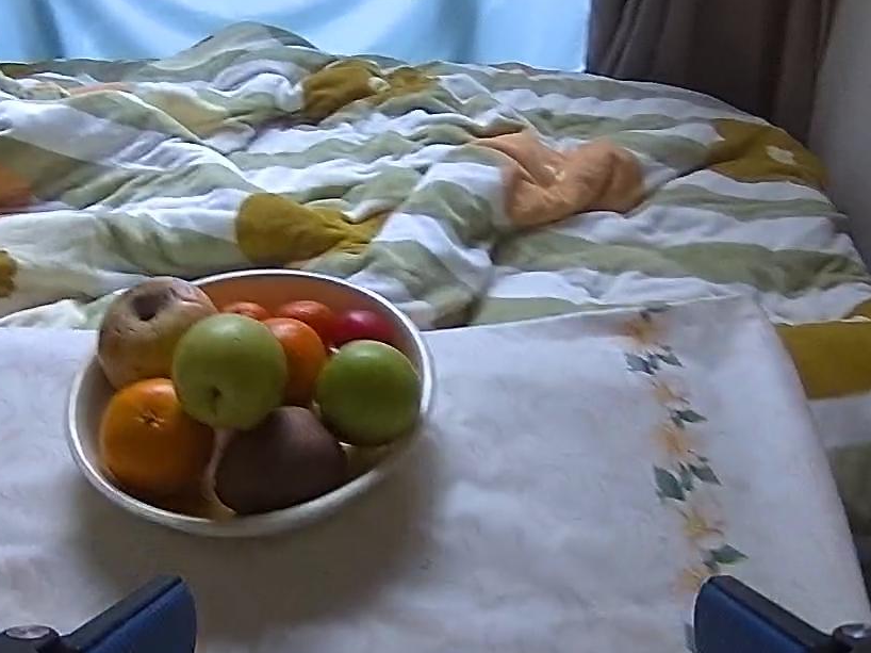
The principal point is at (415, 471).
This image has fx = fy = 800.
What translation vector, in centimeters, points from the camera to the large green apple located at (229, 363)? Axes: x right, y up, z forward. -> (-9.2, 1.5, 34.6)
